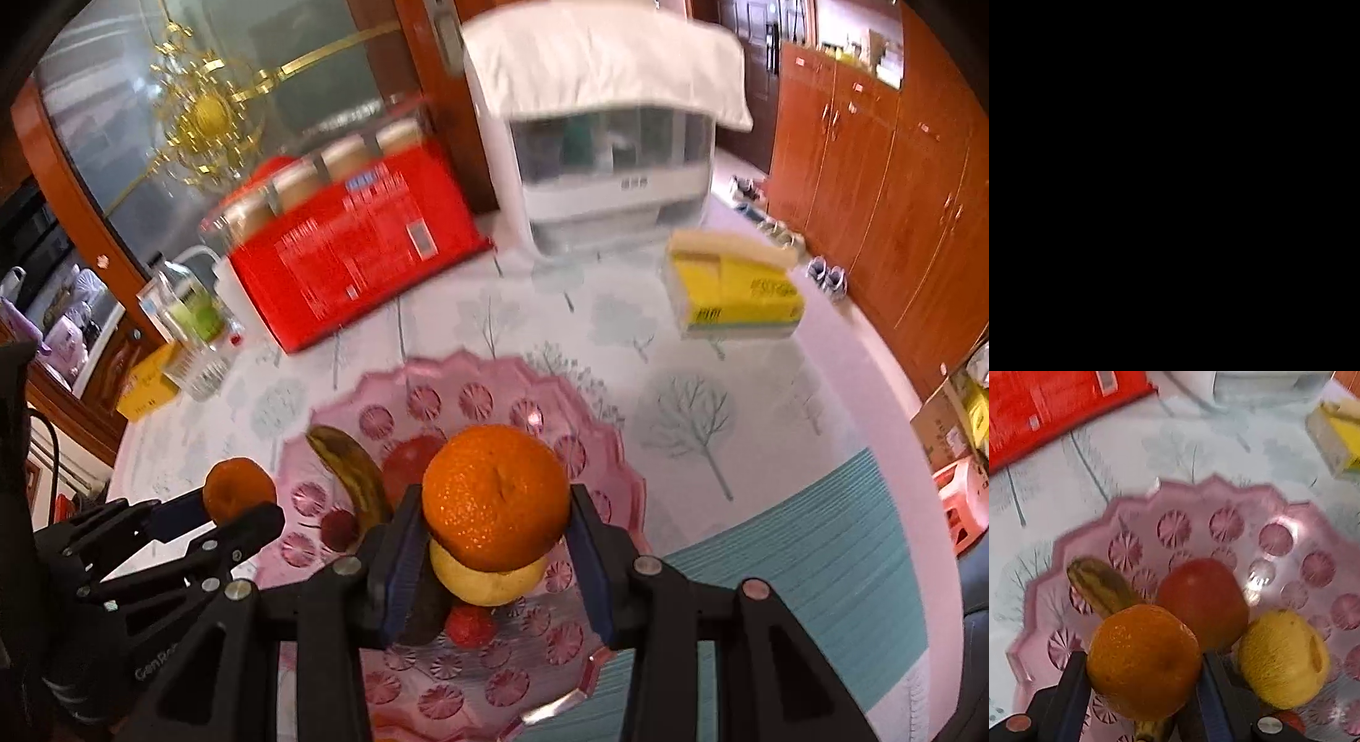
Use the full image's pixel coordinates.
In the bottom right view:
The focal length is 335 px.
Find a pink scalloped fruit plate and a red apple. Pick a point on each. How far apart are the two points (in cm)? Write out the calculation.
Pink scalloped fruit plate: pixel (1250, 513), depth ≈ 25.6 cm
Red apple: pixel (1204, 603), depth ≈ 21.1 cm
Gap across the image ≈ 8.3 cm
Depth gap = 25.6 - 21.1 = 4.5 cm
Straight-line distance = sqrt(gap across the image^2 + depth gap^2) = sqrt(8.3^2 + 4.5^2) = 9.4 cm
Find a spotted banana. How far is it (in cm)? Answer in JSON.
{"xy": [1106, 587], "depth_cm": 20.7}
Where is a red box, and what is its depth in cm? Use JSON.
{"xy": [1021, 388], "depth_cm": 28.6}
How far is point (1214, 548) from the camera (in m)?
0.267
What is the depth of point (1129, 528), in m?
0.246
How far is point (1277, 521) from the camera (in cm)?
25.3
